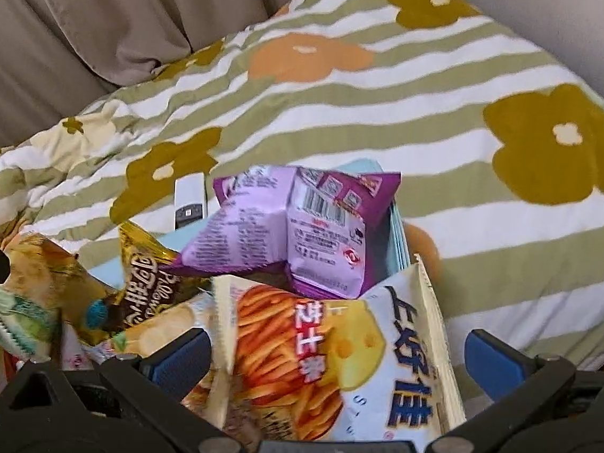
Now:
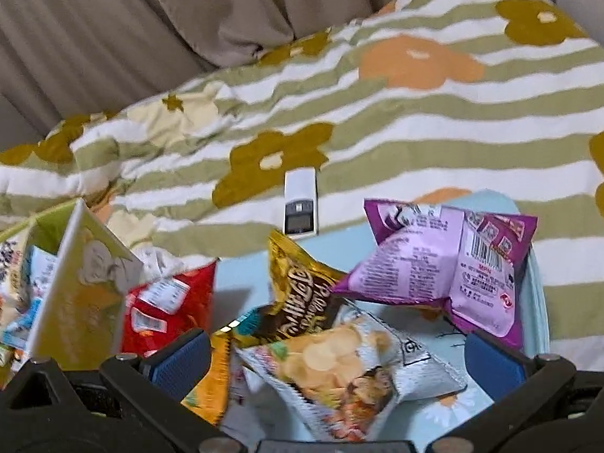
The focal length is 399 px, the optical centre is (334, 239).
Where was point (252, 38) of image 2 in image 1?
[150, 54]
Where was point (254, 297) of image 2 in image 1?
hidden
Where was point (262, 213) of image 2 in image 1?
[153, 223]
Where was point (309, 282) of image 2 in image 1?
[153, 268]
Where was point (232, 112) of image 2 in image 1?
[129, 128]
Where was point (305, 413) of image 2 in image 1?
hidden
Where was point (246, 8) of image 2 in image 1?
[142, 25]
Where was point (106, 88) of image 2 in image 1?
[15, 119]
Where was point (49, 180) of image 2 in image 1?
out of view
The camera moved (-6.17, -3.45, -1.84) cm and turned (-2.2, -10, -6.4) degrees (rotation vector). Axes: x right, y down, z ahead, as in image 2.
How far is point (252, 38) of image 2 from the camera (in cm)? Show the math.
In image 1: (150, 54)
Lens distortion: too large to triangulate
Estimated depth ≈ 116.4 cm
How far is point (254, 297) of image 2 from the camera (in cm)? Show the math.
In image 1: hidden, so can't triangulate
Estimated depth ≈ 36.6 cm
